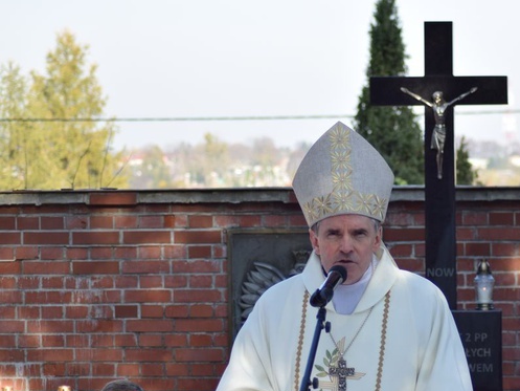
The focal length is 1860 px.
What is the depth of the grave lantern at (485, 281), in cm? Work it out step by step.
Edges: (484, 259), (484, 310)
Physical size across the view ≈ 31.1 cm
Size in pixels = 310 − 259 = 51 px
Depth = focal length × physical size ÷ size in pixels = 1860 × 31.1 ÷ 51 = 1134.2 cm
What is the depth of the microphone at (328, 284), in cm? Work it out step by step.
Edges: (343, 266), (314, 307)
Physical size across the view ≈ 13.5 cm
Size in pixels = √((343 − 314)² + (307 − 266)²) = 50 px
Depth = focal length × physical size ÷ size in pixels = 1860 × 13.5 ÷ 50 = 502.2 cm
